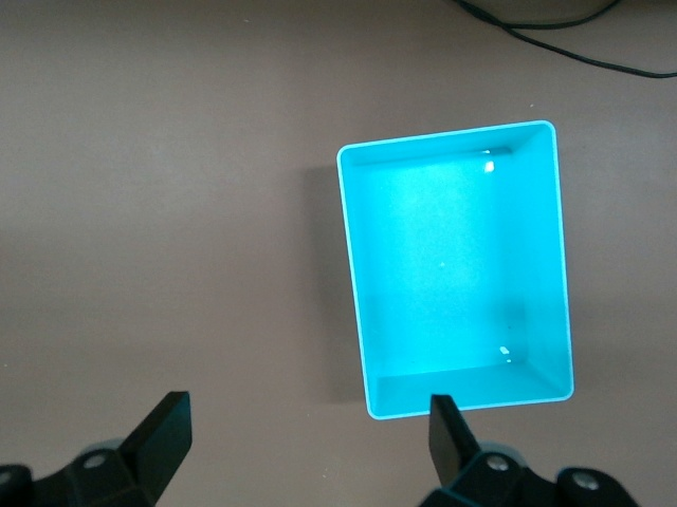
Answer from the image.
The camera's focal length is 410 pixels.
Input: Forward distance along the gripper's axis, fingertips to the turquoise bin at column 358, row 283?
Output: Approx. 32.4 centimeters.
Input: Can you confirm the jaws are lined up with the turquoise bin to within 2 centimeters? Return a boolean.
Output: False
